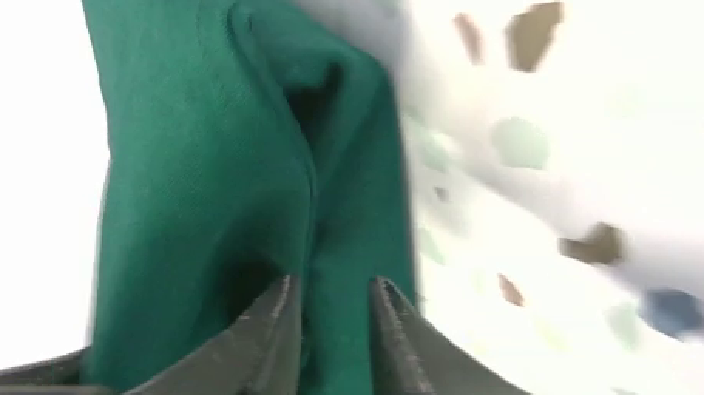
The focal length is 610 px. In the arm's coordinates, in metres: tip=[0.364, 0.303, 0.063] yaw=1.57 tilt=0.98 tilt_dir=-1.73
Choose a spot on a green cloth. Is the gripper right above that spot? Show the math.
Green cloth: pixel (255, 138)
Going straight down, the gripper lands at: (483, 210)
Error right in the picture ≈ -0.038 m
Error up in the picture ≈ 0.022 m
Picture right, in the arm's axes = (cos(yaw), sin(yaw)) = (cos(1.57), sin(1.57)) = (0.001, 1.000)
Picture up, in the arm's axes = (-sin(yaw), cos(yaw)) = (-1.000, 0.001)
Move = error right · picture right + error up · picture up = -0.038 · (0.001, 1.000) + 0.022 · (-1.000, 0.001) = (-0.022, -0.038) m
Goal = tip + move = (0.364, 0.303) + (-0.022, -0.038) = (0.342, 0.265) m
Length of the move = √((-0.022)² + (-0.038)²) = 0.044 m
Lined up (within 0.02 m)? 0.044 ≥ 0.02, so no
